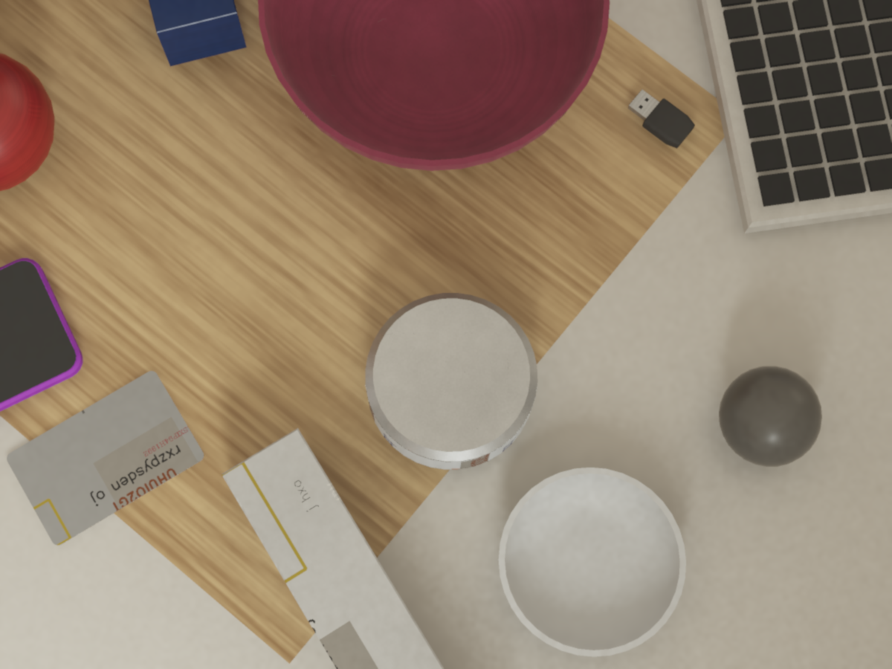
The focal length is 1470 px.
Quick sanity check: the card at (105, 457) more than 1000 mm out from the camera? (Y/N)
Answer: N
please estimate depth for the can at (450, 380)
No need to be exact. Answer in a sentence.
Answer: Seen from the camera, the can at (450, 380) lies at a depth of 719 mm.
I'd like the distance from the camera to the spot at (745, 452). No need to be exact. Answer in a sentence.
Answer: Relative to the camera, the spot at (745, 452) sits at a depth of 717 mm.
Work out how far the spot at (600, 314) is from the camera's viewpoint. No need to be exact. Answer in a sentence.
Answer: The spot at (600, 314) lies at roughly 765 mm from the camera.
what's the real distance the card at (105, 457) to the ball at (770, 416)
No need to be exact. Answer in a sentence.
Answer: The distance from the card at (105, 457) to the ball at (770, 416) is 330 mm.
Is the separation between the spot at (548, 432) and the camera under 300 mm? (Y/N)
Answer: N
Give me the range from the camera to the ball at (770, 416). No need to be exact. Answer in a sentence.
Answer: Seen from the camera, the ball at (770, 416) lies at a depth of 703 mm.
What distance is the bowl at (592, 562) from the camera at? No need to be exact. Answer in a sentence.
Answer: Seen from the camera, the bowl at (592, 562) lies at a depth of 730 mm.
